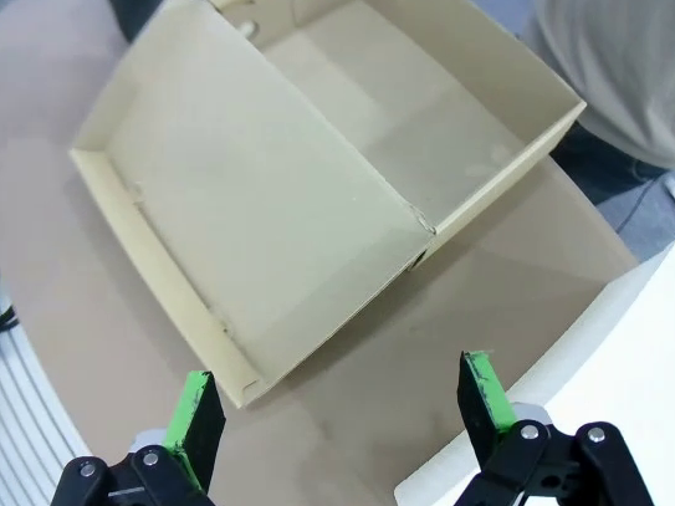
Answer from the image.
Q1. Work out how far the box at column 377, row 129 is from the camera's viewpoint. Reply in plain English.
A1. In camera coordinates, the box at column 377, row 129 has a depth of 478 mm.

Q2. What distance is the point at column 412, row 315 from the camera at? Reply in plain English.
A2. The picture puts the point at column 412, row 315 at a depth of 424 mm.

Q3. From where the camera sits, does the point at column 315, row 236 lie nearer than the point at column 148, row 320? Write 1 for yes and 0 for no.
A3. 1

Q4. Estimate the distance from the camera to the point at column 584, row 233. Reply in plain English.
A4. By my estimate, the point at column 584, row 233 is 450 mm from the camera.

Q5. the depth at the point at column 27, row 243? Reply in plain English.
A5. From where the picture was taken, the point at column 27, row 243 is about 440 mm away.

Q6. The point at column 552, row 322 is how far from the camera? Reply in plain English.
A6. The point at column 552, row 322 lies at roughly 422 mm from the camera.

